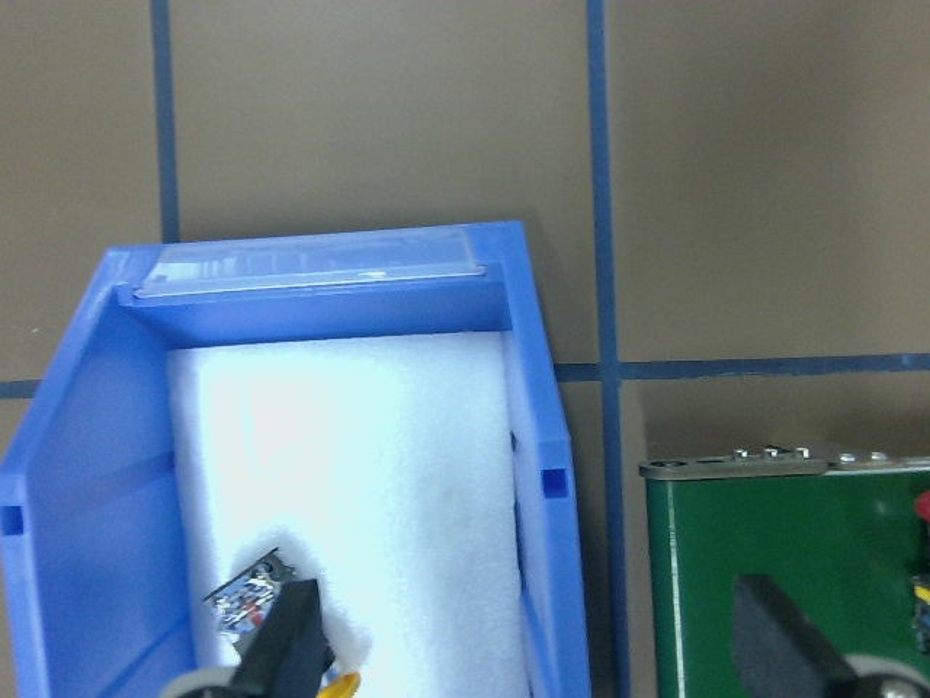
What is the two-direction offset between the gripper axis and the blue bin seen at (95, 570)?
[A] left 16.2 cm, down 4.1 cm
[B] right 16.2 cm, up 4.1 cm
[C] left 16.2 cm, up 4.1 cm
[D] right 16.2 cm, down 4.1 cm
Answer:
[A]
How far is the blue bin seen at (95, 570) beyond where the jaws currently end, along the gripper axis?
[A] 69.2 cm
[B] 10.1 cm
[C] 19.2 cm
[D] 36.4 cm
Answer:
[B]
